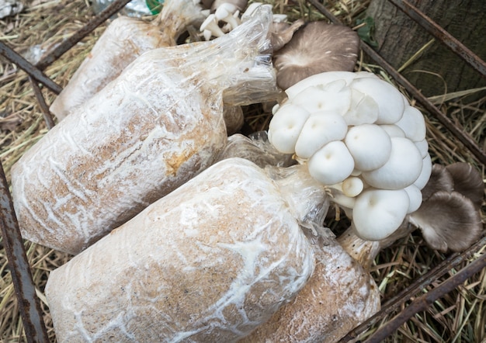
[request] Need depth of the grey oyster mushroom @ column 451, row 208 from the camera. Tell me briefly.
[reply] Around 23.8in.
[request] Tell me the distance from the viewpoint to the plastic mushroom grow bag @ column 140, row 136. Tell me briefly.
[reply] Close to 22.2in.
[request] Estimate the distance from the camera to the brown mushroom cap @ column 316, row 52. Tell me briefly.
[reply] Around 24.3in.
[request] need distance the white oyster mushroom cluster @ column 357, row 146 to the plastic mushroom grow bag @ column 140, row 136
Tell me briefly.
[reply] I'd say 7.3in.
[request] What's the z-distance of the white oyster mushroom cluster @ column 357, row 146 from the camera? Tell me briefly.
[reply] It's roughly 20.1in from the lens.
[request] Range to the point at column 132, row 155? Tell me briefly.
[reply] Somewhere near 22.3in.
